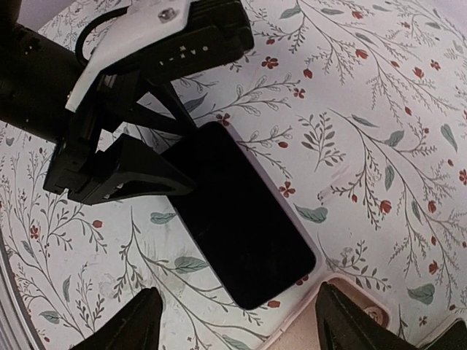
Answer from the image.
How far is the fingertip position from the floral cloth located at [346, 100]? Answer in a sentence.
The distance separating the floral cloth from the fingertips is 20.0cm.
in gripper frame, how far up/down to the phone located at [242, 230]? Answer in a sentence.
The TCP, moving up or down in the tool frame to center on the phone located at [242, 230], needs to go 3.0cm down.
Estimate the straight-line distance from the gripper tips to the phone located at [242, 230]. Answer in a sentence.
Distance from the claw tips to the phone located at [242, 230] is estimated at 9.2cm.
